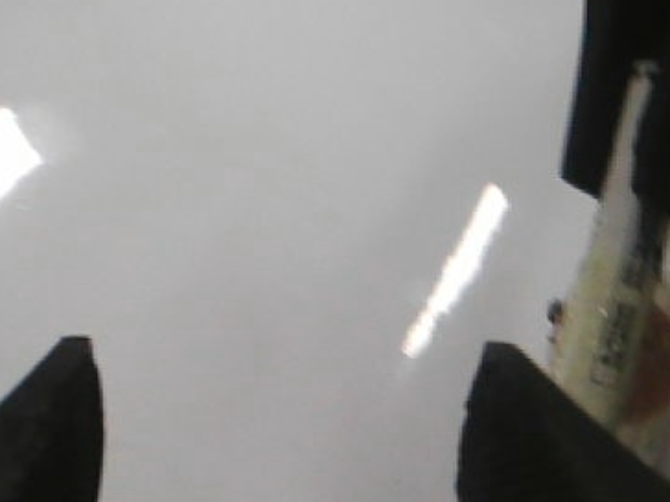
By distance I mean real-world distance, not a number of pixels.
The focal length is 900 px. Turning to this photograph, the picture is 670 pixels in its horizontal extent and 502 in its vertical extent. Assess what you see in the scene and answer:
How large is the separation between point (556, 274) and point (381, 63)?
0.138 m

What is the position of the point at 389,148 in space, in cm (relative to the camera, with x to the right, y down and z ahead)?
(2.6, -4.9, 42.8)

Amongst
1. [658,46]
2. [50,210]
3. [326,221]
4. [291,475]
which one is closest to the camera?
[658,46]

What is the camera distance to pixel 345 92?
1.451ft

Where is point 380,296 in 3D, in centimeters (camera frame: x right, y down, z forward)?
(1.8, 1.9, 38.0)

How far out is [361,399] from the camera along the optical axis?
352 mm

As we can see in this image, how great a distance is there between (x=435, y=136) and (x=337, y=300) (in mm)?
111

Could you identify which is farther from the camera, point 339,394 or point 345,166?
point 345,166

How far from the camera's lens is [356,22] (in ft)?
1.555

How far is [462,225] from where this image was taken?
0.413 m

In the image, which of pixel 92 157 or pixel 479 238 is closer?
pixel 92 157

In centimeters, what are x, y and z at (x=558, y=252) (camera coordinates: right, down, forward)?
(10.1, 0.0, 42.0)

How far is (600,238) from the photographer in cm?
19.8

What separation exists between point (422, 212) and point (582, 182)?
0.674ft

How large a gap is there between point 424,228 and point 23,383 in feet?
1.050

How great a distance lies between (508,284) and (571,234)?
4.8 centimetres

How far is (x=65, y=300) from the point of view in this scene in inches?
13.47

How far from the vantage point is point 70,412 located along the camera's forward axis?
97 millimetres

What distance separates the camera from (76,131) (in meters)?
0.388

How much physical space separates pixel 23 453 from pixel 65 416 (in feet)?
0.037

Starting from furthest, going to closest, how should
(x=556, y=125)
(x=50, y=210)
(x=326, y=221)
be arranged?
(x=556, y=125) > (x=326, y=221) > (x=50, y=210)

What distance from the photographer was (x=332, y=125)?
427mm

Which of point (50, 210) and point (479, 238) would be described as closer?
point (50, 210)
